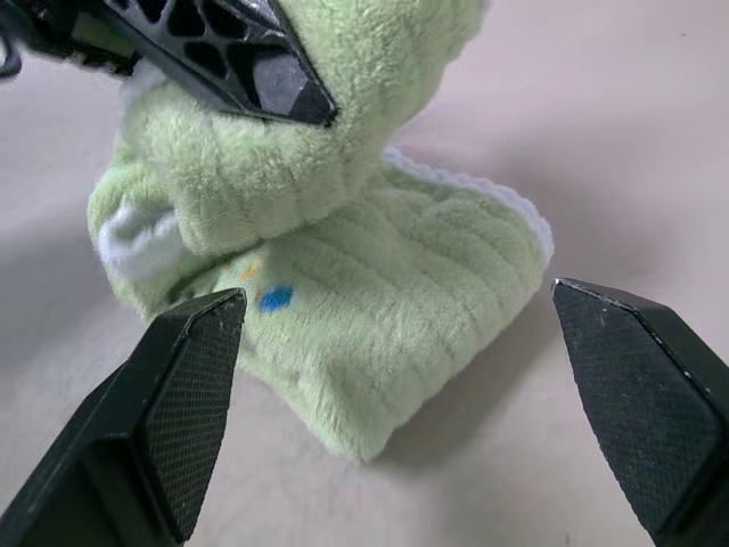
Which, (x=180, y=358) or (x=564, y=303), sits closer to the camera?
(x=180, y=358)

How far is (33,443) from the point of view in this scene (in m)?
0.16

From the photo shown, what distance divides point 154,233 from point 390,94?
0.09 meters

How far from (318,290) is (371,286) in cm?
1.7

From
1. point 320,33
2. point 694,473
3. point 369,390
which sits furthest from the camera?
point 369,390

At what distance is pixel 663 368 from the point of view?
6.6 centimetres

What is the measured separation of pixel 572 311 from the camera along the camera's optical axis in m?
0.09

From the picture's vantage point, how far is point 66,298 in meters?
0.20

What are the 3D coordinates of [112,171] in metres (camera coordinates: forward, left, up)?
(0.140, 0.078, 0.032)

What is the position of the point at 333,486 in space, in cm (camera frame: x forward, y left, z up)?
(13.7, 0.8, -6.5)

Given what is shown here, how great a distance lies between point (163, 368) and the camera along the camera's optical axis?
66 millimetres

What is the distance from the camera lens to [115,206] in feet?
0.44

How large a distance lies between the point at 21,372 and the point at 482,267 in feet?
0.61

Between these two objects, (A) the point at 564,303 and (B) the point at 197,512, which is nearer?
(B) the point at 197,512

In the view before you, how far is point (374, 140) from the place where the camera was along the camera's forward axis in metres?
0.10

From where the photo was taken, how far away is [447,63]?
0.339 feet

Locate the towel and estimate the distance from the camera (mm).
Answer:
(388, 308), 139 mm
